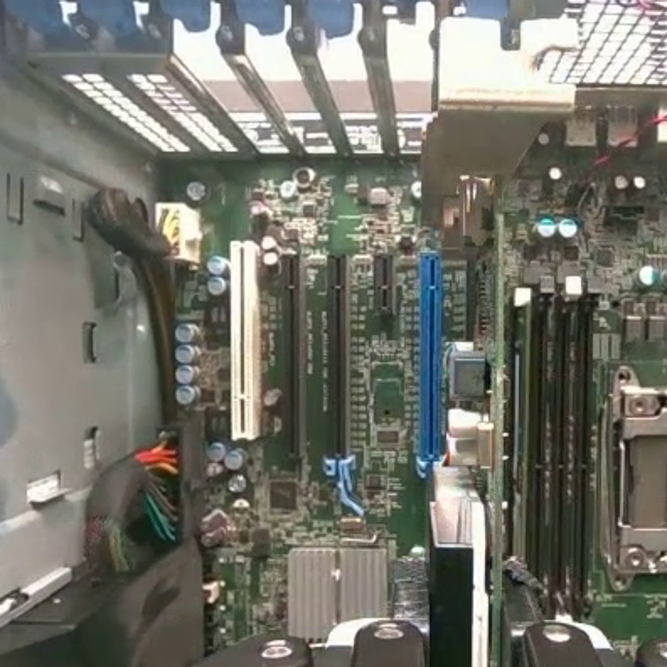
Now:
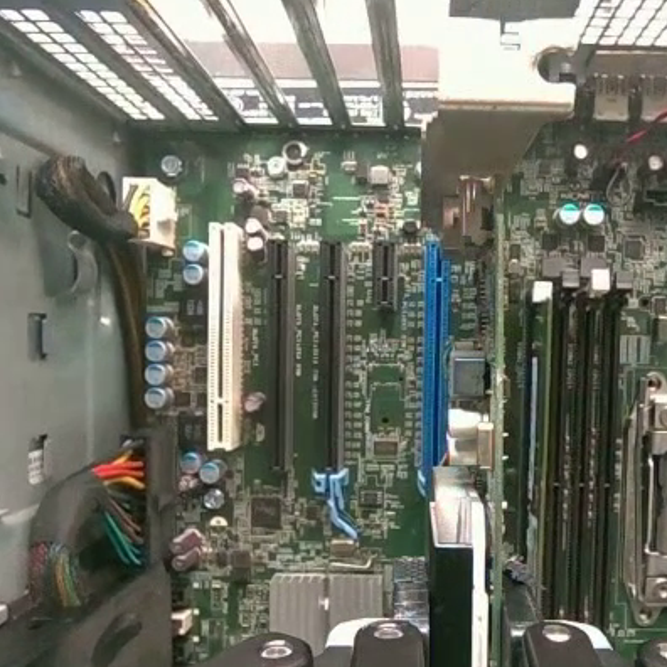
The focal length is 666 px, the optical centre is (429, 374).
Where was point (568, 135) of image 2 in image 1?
[544, 159]
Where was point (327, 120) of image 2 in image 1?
[332, 148]
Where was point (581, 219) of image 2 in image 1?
[557, 232]
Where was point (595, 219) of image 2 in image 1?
[569, 232]
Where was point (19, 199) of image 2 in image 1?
[74, 227]
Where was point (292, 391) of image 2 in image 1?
[305, 387]
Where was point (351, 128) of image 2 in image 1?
[353, 155]
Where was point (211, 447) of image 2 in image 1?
[235, 437]
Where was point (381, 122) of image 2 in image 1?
[379, 149]
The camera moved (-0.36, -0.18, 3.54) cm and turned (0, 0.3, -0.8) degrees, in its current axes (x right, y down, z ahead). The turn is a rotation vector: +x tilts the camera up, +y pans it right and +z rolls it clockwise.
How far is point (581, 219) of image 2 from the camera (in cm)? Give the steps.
Same point in image 1: (557, 232)
Lens distortion: small
Without the rotation = (557, 232) rotated by (0, -0.3, 0.8) degrees = (555, 234)
Shift in x = 555 - 581 = -26 px
Pixels from centre = 555 - 429 = 126 px
Depth = (focal length · move right - pixels from centre · move ahead) / shift = (666 · (-0.36) - 126 · 3.54) / (-26) = (-239.76 - 446.04) / (-26) = -685.8 / (-26) = 26.4 cm
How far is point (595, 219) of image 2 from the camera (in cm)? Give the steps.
Same point in image 1: (569, 232)
Lens distortion: small
Without the rotation = (569, 232) rotated by (0, -0.3, 0.8) degrees = (567, 234)
Shift in x = 567 - 595 = -28 px
Pixels from centre = 567 - 429 = 138 px
Depth = (focal length · move right - pixels from centre · move ahead) / shift = (666 · (-0.36) - 138 · 3.54) / (-28) = (-239.76 - 488.52) / (-28) = -728.28 / (-28) = 26.0 cm
